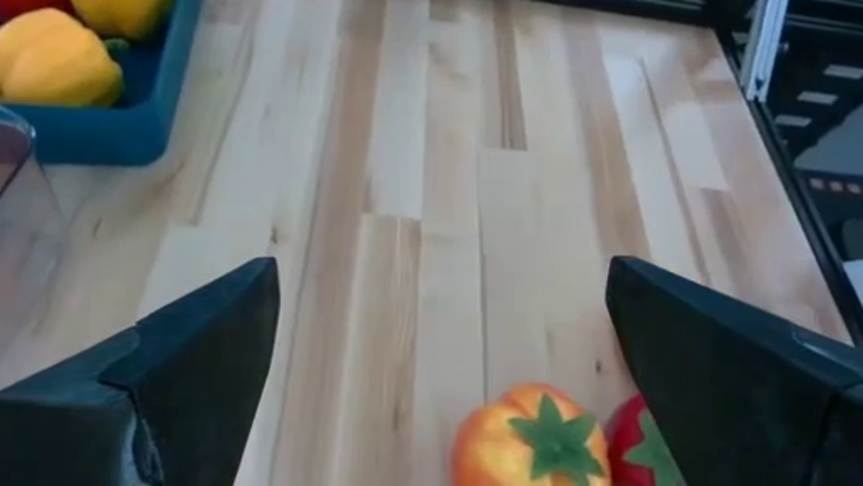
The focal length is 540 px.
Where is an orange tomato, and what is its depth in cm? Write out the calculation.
Location: (531, 443)
Endpoints: (456, 435), (603, 435)
Span in the image = 603 - 456 = 147 px
Physical span: about 7.3 cm
Distance from the camera = focal length * physical span / span in the image = 540 * 7.3 / 147 = 26.8 cm
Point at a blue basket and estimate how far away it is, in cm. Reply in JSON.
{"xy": [85, 136], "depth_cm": 35.7}
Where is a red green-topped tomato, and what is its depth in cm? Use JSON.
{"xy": [640, 455], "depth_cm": 26.8}
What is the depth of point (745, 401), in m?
0.070
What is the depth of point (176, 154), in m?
0.403
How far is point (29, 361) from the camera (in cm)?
30.7
